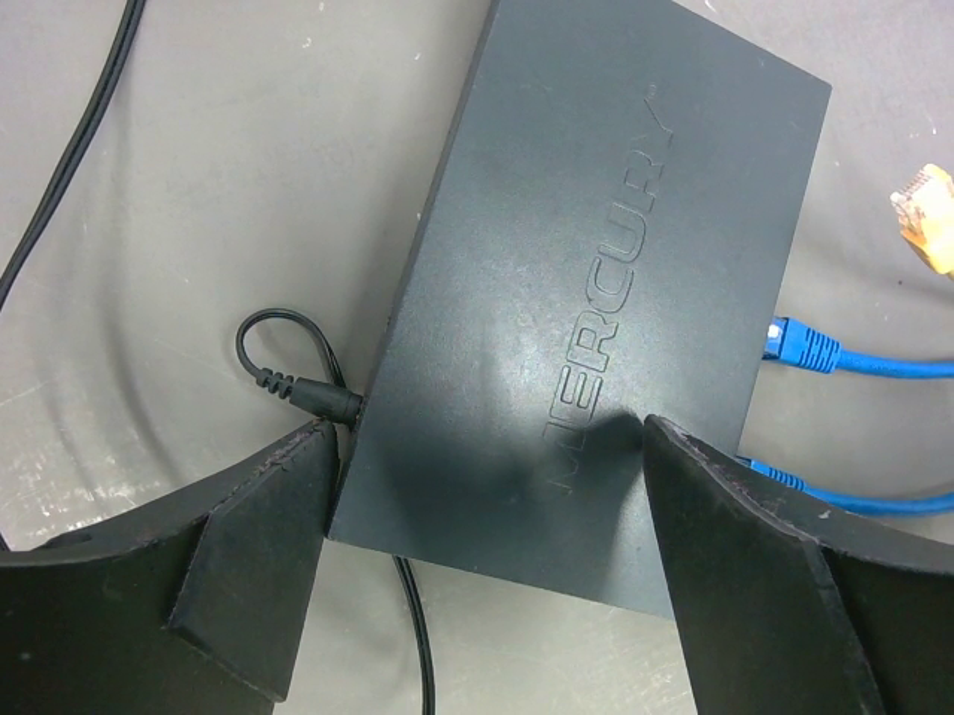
How far off are the gripper fingertips from the dark grey box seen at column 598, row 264? Measure in centimeters. Round it.
5 centimeters

